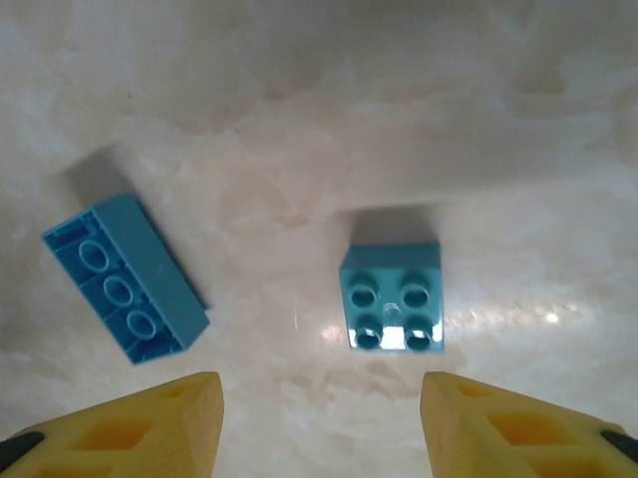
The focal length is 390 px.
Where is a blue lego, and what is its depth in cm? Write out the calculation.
Location: (110, 248)
Endpoints: (84, 211), (173, 353)
Apparent size = √((173 − 84)² + (353 − 211)²) = 168 px
Physical size ≈ 6.2 cm
Depth = focal length × physical size / apparent size = 390 × 6.2 / 168 = 14.4 cm
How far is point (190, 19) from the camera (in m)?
0.124
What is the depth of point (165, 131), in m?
0.142
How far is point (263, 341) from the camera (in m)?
0.171
